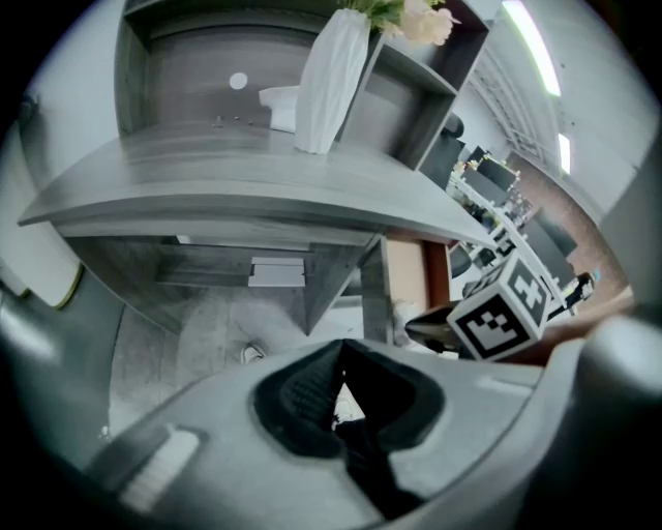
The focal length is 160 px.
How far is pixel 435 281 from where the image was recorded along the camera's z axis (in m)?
0.323

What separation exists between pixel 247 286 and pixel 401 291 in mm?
466

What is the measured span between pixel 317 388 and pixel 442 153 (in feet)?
3.820

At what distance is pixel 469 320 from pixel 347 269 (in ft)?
0.755

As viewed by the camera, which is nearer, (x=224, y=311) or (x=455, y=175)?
(x=224, y=311)

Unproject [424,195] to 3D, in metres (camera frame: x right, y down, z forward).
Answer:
(0.156, -0.120, 0.241)

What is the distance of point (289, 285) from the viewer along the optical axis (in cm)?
53.1

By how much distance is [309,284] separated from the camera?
1.851ft

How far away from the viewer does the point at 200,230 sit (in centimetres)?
15.0

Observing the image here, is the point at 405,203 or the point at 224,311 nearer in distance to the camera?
the point at 405,203

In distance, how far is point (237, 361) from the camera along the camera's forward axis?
20.61 inches

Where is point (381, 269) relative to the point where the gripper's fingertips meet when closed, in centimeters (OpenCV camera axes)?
(6.2, -4.3, 12.6)

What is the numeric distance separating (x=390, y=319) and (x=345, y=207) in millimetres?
176

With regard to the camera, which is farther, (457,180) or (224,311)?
(457,180)

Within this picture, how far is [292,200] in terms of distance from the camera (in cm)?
10.7

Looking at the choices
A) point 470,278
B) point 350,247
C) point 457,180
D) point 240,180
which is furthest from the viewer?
point 457,180

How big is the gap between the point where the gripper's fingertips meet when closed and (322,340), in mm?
670

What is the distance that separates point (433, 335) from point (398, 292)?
0.127 m

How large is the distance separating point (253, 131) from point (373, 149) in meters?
0.366

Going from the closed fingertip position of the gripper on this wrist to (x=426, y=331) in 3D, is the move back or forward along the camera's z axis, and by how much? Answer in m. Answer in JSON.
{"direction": "forward", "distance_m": 0.079}

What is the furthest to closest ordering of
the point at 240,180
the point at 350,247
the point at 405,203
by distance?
the point at 350,247
the point at 405,203
the point at 240,180

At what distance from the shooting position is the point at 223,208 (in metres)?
0.139

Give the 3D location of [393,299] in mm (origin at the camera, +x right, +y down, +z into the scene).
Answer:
(109, 69, 282)

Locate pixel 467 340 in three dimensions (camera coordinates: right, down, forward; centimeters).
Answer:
(11.8, 7.0, 10.8)

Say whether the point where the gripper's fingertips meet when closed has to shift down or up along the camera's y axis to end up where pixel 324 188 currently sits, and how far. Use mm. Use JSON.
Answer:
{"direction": "up", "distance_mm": 119}

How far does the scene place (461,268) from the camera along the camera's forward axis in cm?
70.8

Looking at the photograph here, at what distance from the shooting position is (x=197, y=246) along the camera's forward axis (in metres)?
0.465
